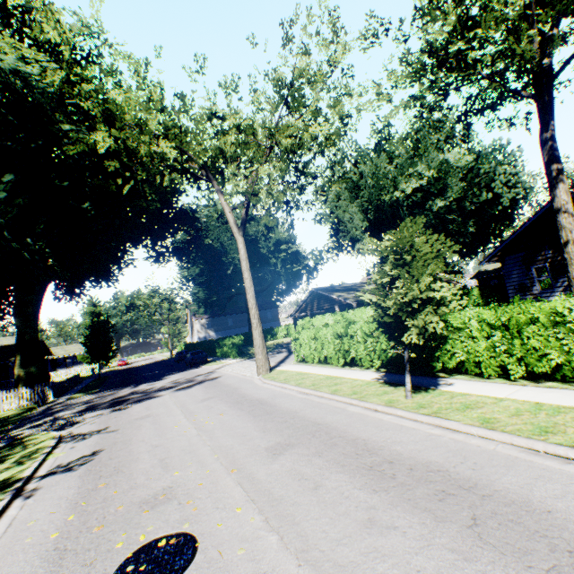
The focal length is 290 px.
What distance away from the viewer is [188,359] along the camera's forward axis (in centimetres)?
3158

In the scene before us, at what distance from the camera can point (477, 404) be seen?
7.11 m

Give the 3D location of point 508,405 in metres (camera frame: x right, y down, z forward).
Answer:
(5.19, 2.79, 6.73)

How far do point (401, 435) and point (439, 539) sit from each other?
3.04 m

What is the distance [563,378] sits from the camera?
805 centimetres

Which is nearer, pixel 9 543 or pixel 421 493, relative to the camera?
pixel 421 493

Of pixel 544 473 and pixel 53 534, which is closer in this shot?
pixel 544 473

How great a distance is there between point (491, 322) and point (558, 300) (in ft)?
5.96

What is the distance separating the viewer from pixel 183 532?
4.54 metres

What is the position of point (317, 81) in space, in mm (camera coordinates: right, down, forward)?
(1799, -12327, 17188)

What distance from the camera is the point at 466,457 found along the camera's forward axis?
5164 mm

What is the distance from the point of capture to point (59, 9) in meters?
12.8

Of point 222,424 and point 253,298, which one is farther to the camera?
point 253,298

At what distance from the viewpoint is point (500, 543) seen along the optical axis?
10.9 feet

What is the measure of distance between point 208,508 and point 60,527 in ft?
9.46

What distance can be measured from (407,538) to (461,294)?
2378 centimetres

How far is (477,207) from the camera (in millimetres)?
33188

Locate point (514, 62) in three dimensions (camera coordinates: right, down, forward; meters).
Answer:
(7.07, -6.99, 8.93)

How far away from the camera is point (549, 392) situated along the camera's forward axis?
279 inches

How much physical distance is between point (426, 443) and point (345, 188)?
35.4 metres

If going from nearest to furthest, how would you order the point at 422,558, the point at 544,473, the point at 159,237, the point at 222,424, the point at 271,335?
the point at 422,558, the point at 544,473, the point at 222,424, the point at 159,237, the point at 271,335

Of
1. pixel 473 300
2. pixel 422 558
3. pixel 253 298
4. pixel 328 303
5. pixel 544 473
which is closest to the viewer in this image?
pixel 422 558

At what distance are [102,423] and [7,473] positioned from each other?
4397 mm
